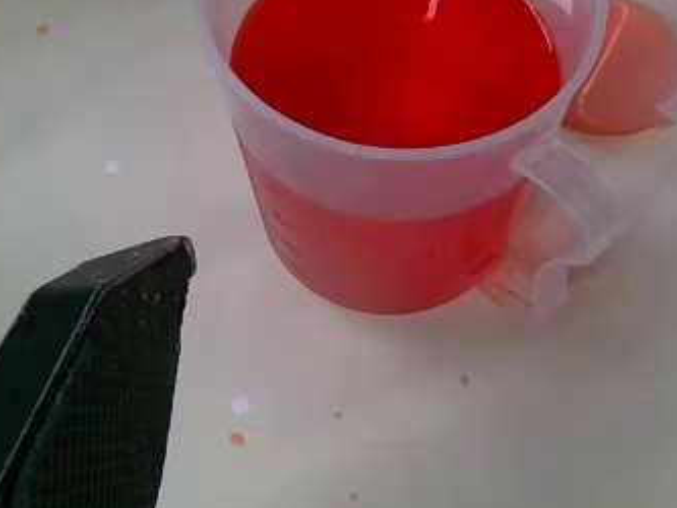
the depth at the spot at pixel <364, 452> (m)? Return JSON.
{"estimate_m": 0.233}
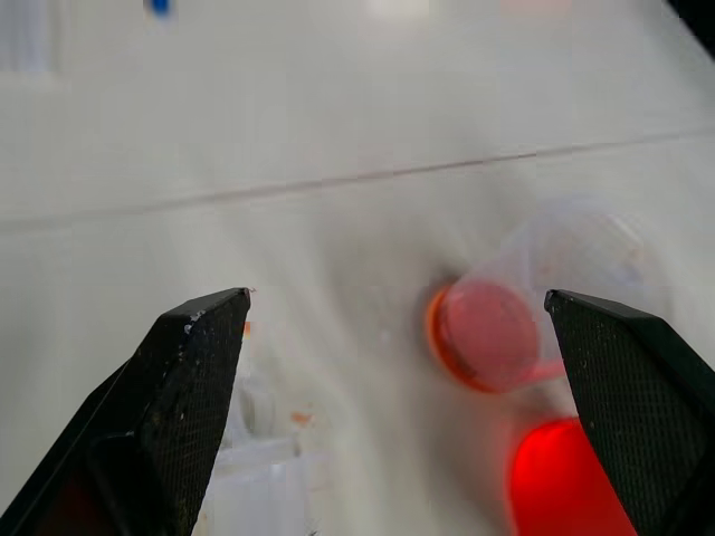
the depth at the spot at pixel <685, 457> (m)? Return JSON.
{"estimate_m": 0.061}
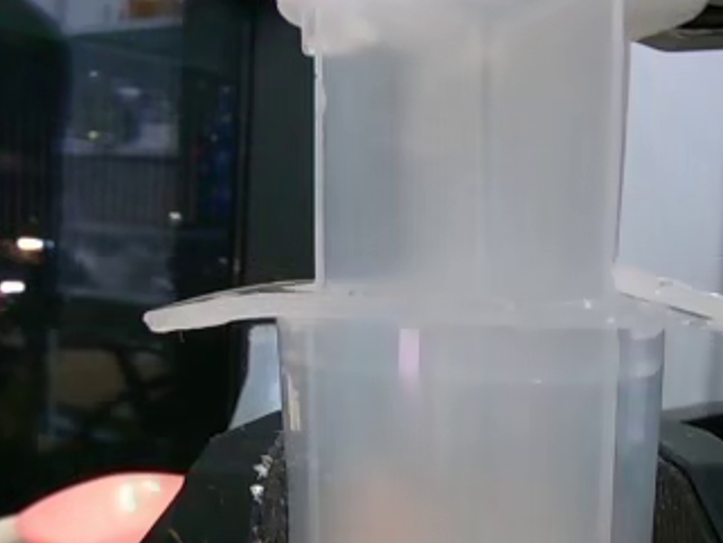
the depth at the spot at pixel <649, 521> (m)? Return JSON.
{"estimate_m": 0.079}
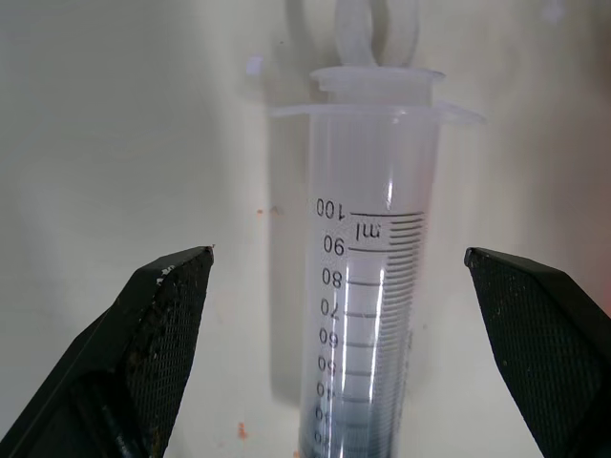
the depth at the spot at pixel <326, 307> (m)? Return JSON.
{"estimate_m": 0.122}
